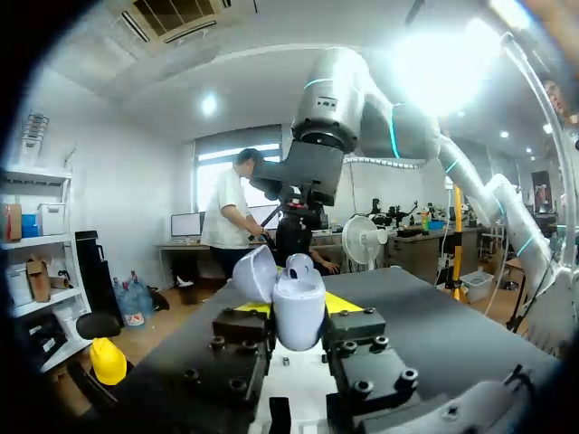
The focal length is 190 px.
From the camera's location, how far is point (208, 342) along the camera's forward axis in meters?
0.292

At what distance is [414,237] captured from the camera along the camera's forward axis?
1.413 meters

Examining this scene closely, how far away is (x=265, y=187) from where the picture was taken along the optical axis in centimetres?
23.8

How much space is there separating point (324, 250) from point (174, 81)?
8.874 ft

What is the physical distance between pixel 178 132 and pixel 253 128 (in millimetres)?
1302

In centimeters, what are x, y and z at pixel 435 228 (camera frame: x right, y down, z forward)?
(147.2, 7.6, 165.5)

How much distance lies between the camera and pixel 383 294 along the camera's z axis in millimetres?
467

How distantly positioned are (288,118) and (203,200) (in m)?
1.999

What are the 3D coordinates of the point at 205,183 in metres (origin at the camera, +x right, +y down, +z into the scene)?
(-1.636, -0.661, 3.056)

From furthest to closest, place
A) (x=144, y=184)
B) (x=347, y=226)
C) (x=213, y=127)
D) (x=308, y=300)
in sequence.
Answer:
(x=213, y=127) > (x=144, y=184) > (x=347, y=226) > (x=308, y=300)

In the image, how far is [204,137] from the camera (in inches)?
115.52

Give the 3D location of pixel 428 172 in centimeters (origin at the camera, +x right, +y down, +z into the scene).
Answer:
(221.6, -83.5, 261.6)

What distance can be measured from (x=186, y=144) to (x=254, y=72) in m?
2.047

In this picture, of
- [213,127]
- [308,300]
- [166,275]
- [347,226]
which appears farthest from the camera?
[213,127]

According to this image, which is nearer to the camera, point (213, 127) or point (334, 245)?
point (334, 245)

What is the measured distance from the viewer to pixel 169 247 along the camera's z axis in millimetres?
2048

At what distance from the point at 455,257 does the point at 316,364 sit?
3.302 ft

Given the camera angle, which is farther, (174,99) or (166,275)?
(166,275)

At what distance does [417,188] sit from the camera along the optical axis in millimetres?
2659

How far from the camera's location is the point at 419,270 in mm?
1351

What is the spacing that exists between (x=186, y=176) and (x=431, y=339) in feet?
11.791

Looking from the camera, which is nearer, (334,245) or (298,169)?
(298,169)

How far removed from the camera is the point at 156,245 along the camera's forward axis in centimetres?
213.8
